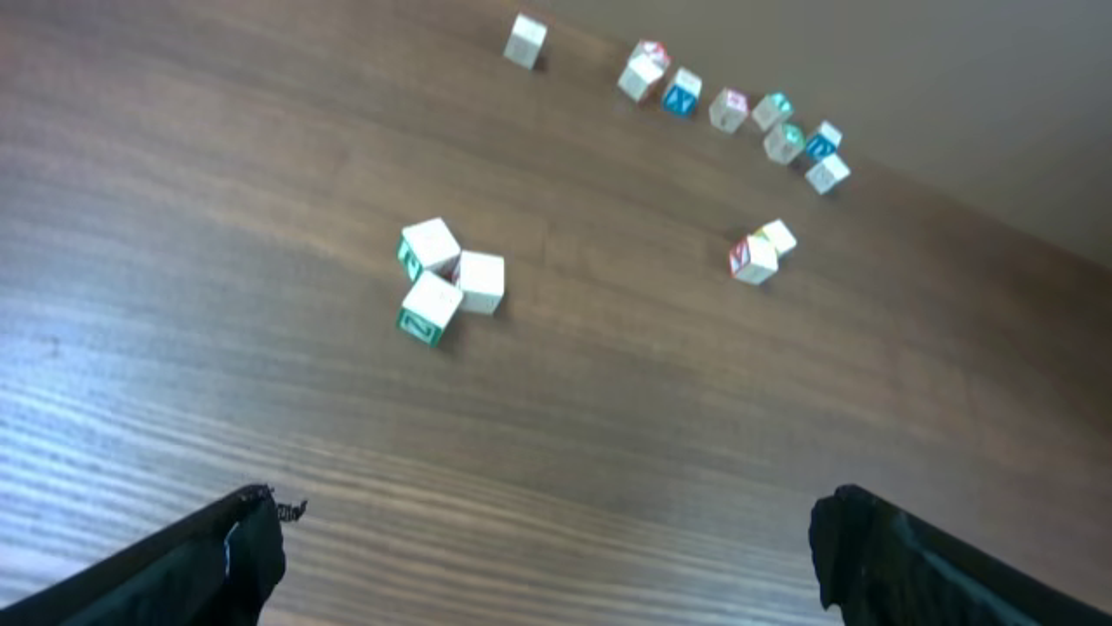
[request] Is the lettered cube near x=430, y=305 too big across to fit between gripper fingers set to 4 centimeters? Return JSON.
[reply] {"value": false}
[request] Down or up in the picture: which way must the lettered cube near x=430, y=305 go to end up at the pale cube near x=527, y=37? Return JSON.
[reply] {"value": "up"}
